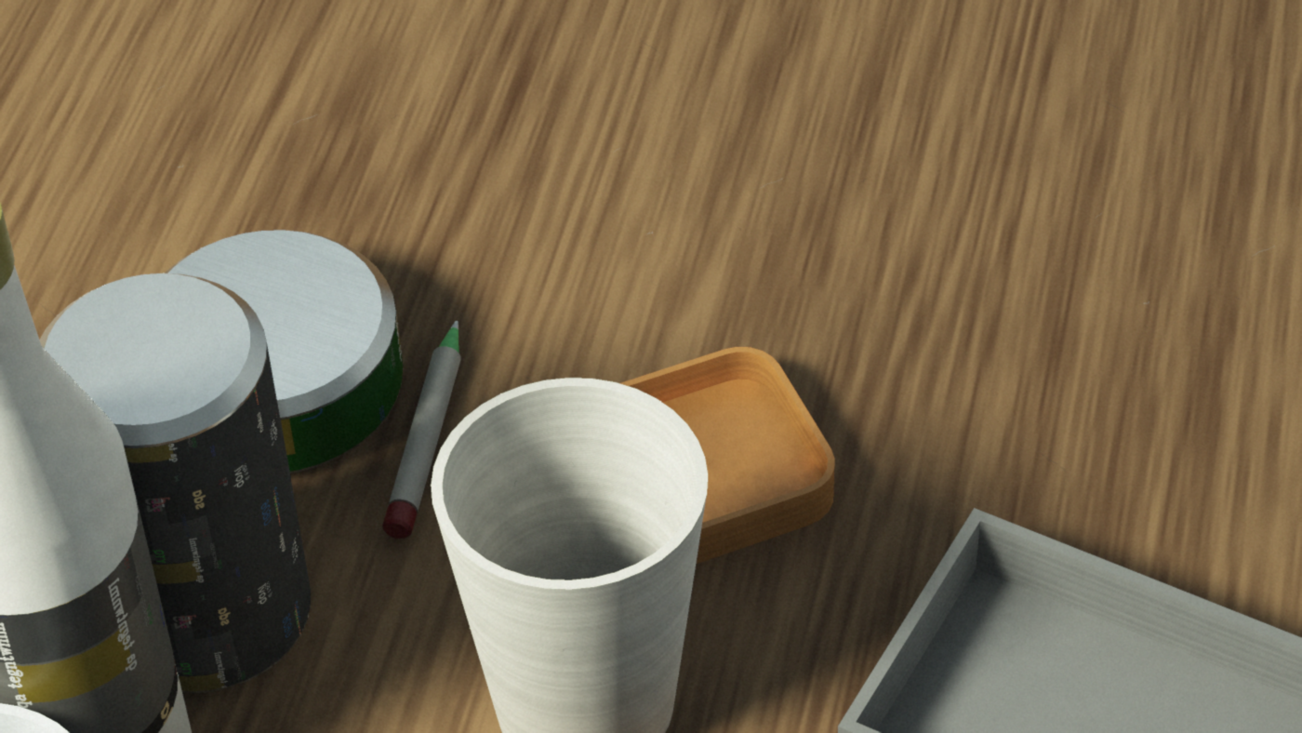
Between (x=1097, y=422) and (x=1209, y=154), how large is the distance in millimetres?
136

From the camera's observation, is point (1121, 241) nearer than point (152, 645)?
No

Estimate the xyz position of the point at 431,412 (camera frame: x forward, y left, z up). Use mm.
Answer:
(960, 71, -15)

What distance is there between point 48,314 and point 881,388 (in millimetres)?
284

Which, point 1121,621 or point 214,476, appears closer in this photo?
point 214,476

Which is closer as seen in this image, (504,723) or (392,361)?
(504,723)

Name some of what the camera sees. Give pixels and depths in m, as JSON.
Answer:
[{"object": "can", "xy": [198, 464], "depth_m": 0.820}]

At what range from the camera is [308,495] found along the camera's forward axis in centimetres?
95.0

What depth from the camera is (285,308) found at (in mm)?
958

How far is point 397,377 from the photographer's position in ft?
3.176

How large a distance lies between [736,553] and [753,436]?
4.7 cm

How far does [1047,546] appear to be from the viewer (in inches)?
35.22

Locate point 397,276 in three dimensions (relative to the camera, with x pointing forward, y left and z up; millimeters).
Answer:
(1016, 87, 31)

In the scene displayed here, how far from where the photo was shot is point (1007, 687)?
34.96 inches

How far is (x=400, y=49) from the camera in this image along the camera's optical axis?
3.593 feet

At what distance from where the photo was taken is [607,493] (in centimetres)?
86.5

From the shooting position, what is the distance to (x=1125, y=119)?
1060 millimetres

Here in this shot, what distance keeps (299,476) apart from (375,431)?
2.9 centimetres
